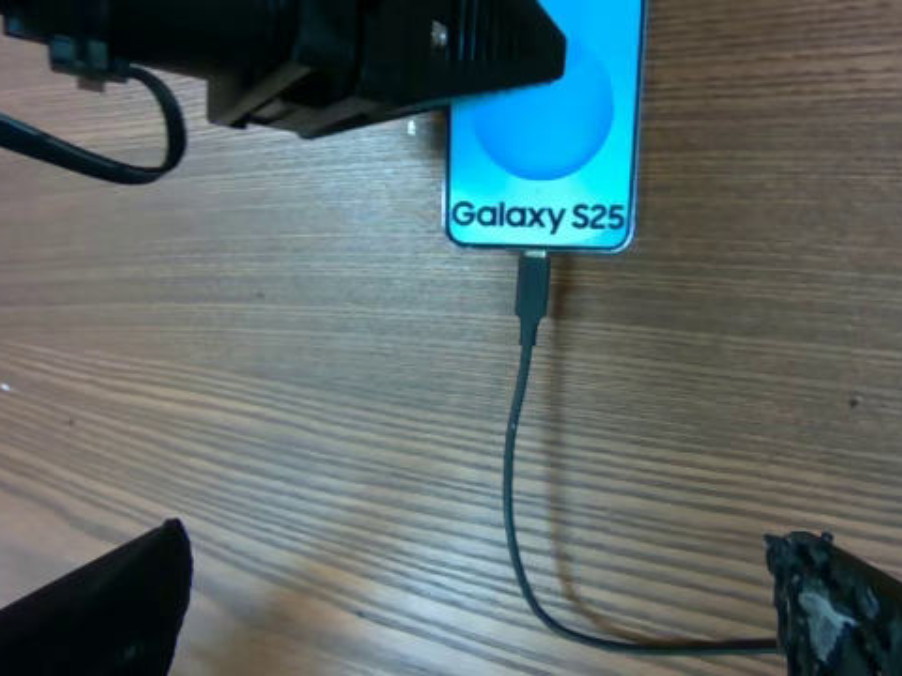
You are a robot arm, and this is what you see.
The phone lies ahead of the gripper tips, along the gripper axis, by 167 mm.
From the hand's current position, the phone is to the right.
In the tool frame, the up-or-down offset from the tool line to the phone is 43 mm up.
